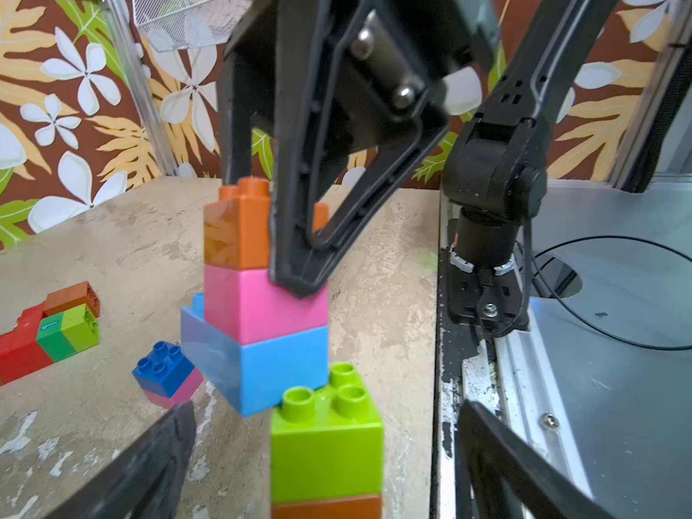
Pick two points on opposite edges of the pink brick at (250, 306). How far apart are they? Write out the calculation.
True size ≈ 4.1 cm
Edge pixels: (204, 303), (327, 313)
Size in pixels = √((327 − 204)² + (313 − 303)²) = 123 px
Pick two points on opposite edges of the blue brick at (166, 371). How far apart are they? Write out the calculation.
True size ≈ 3.5 cm
Edge pixels: (147, 356), (181, 383)
Size in pixels = √((181 − 147)² + (383 − 356)²) = 43 px
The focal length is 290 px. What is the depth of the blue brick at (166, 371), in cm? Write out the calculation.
Depth = focal length × true size / size in pixels = 290 × 3.5 / 43 = 23.6 cm
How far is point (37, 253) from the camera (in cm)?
47.7
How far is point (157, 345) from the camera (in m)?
0.246
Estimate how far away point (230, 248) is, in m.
0.082
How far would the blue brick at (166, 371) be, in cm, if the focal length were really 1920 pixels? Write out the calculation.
Depth = focal length × true size / size in pixels = 1920 × 3.5 / 43 = 156.3 cm
